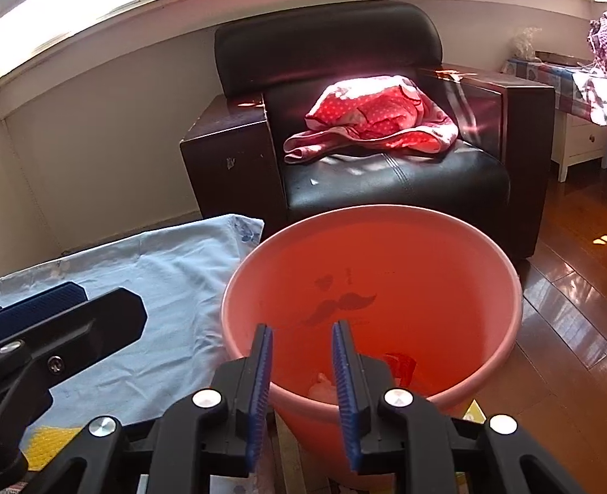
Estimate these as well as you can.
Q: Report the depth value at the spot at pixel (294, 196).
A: Approximately 767 millimeters.
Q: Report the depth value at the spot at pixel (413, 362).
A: Approximately 375 millimeters.
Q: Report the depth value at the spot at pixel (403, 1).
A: Approximately 1112 millimeters.
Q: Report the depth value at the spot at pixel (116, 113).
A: Approximately 1165 millimeters.
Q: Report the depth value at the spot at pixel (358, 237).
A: Approximately 350 millimeters.
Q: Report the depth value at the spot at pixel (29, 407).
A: Approximately 61 millimeters.
